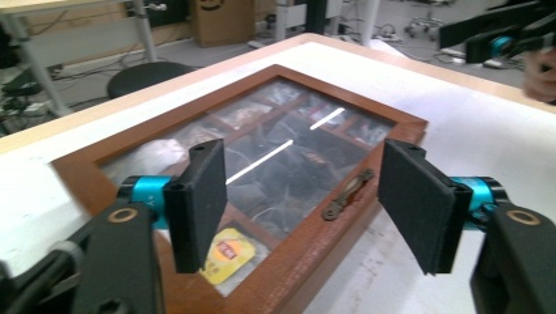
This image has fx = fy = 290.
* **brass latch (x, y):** x=348, y=195
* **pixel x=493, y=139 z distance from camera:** 36 centimetres
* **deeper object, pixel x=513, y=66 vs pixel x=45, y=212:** pixel x=513, y=66
